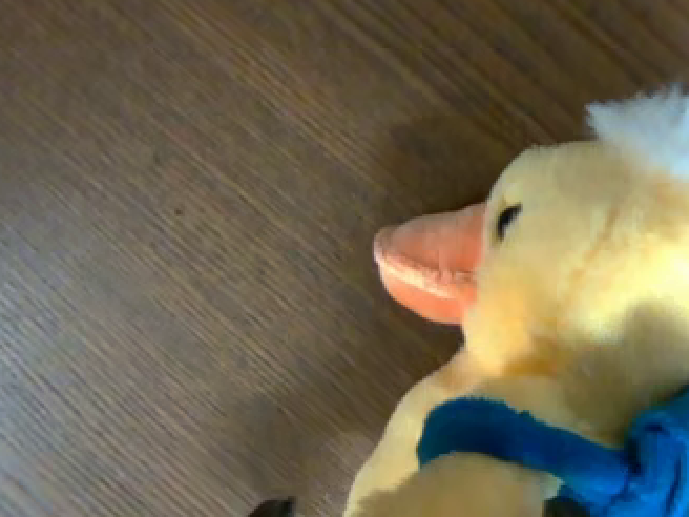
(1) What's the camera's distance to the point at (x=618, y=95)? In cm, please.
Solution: 14.8 centimeters
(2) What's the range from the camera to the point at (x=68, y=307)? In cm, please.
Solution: 18.4 centimeters
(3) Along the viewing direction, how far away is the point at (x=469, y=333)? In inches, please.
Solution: 4.8 inches
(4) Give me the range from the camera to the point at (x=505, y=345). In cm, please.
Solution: 11.4 centimeters
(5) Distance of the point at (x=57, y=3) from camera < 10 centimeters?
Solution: no
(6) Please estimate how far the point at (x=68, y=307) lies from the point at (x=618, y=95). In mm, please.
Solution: 145 millimeters
